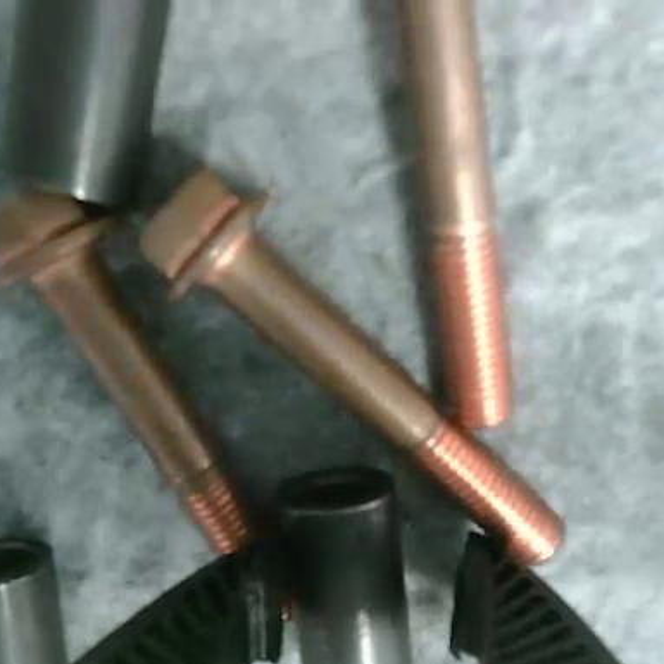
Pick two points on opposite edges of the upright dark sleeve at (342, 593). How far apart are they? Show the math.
Actual span ~ 1.6 cm
Opposite edges: (293, 599), (404, 586)
Span in the image = sqrt((404 - 293)**2 + (599 - 586)**2) = 112 px
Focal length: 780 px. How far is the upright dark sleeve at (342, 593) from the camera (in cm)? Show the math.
Depth = focal length * actual span / span in the image = 780 * 1.6 / 112 = 11.1 cm
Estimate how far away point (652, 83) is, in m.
0.101
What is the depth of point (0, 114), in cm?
10.9
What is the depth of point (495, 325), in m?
0.106
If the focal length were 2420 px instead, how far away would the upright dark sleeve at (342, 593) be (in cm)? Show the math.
Depth = focal length * actual span / span in the image = 2420 * 1.6 / 112 = 34.6 cm
